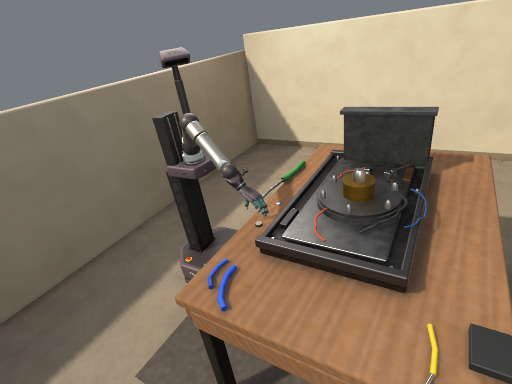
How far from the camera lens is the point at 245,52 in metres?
4.315

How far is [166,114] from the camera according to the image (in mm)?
1875

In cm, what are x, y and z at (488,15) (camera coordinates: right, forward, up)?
(220.3, 287.6, 167.2)

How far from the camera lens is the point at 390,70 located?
3.505m

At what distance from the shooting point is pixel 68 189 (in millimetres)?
2526

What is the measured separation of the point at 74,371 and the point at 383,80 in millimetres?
3960

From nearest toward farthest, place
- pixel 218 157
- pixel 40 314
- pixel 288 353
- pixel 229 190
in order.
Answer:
pixel 288 353, pixel 218 157, pixel 40 314, pixel 229 190

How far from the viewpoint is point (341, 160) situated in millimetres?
1931

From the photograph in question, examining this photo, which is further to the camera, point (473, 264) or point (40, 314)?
point (40, 314)

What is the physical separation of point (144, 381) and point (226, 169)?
1316mm

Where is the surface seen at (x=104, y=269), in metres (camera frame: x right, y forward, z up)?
(-1.329, 2.662, -0.680)

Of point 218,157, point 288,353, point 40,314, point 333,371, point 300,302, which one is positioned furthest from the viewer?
point 40,314

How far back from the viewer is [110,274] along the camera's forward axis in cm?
259.2

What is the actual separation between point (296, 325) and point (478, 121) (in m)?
3.462

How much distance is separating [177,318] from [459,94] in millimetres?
3556

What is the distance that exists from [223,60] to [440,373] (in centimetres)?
396.3

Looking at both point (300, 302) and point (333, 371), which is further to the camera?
point (300, 302)

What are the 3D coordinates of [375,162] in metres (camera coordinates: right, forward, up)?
(0.724, 1.839, 0.179)

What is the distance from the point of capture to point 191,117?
1.525 metres

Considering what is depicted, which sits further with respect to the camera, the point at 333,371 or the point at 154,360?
the point at 154,360

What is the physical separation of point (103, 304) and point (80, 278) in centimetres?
47.5

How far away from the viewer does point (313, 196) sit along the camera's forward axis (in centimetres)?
159.1

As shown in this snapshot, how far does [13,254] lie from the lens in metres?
2.254
